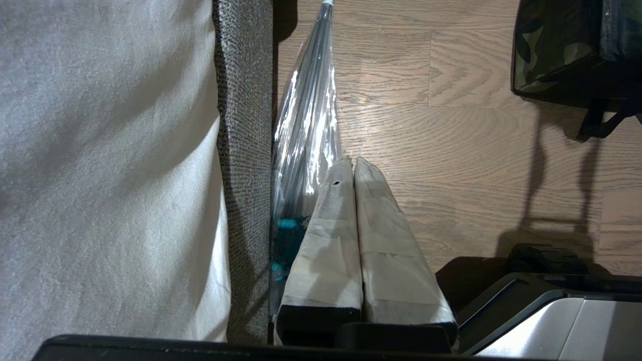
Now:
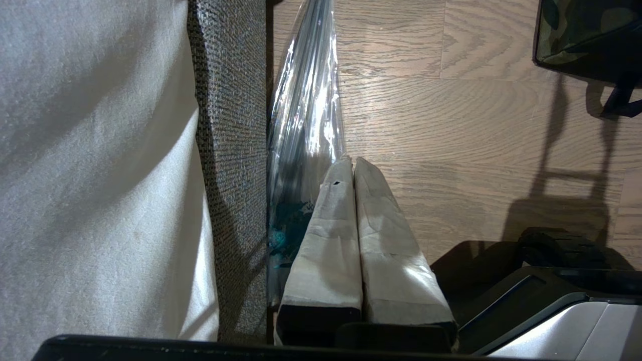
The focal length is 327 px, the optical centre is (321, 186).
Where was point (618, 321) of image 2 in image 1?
[597, 316]
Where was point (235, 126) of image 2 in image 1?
[247, 138]
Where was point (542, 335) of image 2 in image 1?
[527, 332]
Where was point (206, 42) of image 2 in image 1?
[227, 65]
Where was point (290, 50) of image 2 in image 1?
[293, 80]
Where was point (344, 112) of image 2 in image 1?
[342, 135]
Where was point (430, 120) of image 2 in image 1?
[420, 143]
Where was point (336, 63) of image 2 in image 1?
[334, 92]
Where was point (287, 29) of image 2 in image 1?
[290, 62]
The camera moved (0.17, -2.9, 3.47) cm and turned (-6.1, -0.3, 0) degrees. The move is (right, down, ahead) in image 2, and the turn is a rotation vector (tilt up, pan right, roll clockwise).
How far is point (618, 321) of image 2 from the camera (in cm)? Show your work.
Match in image 1: (597, 316)
Lens distortion: small
Corrected for the turn = (597, 316) rotated by (6.1, 0.3, 0) degrees = (590, 278)
Shift in y = 278 - 321 = -43 px
Pixels from centre = 278 - 186 = 92 px
Depth = (focal length * move down - pixels from centre * move ahead) / shift = (327 * (-2.9) - 92 * 3.47) / (-43) = (-948.3 - 319.24) / (-43) = -1267.54 / (-43) = 29.5 cm
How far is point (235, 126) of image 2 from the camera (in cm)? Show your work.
Match in image 1: (247, 138)
Lens distortion: small
Corrected for the turn = (247, 138) rotated by (6.1, 0.3, 0) degrees = (247, 102)
Shift in y = 102 - 126 = -24 px
Pixels from centre = 102 - 186 = -84 px
Depth = (focal length * move down - pixels from centre * move ahead) / shift = (327 * (-2.9) - (-84) * 3.47) / (-24) = (-948.3 - (-291.48)) / (-24) = -656.82 / (-24) = 27.4 cm
